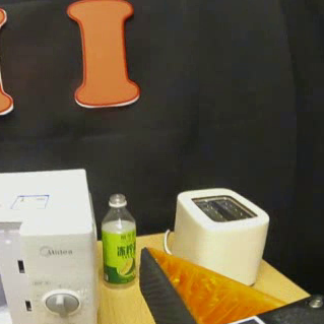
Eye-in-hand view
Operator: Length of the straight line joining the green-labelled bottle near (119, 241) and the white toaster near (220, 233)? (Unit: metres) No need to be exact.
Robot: Taking depth into account, the green-labelled bottle near (119, 241) and the white toaster near (220, 233) are 0.18m apart.
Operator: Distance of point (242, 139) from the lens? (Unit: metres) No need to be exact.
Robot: Point (242, 139) lies at roughly 0.93m from the camera.
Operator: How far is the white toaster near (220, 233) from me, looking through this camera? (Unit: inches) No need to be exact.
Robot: In camera coordinates, the white toaster near (220, 233) has a depth of 21in.
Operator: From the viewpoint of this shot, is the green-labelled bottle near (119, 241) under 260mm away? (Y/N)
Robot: N
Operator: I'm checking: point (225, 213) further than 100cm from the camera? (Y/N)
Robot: N
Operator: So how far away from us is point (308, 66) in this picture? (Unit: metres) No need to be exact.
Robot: Point (308, 66) lies at roughly 0.91m from the camera.
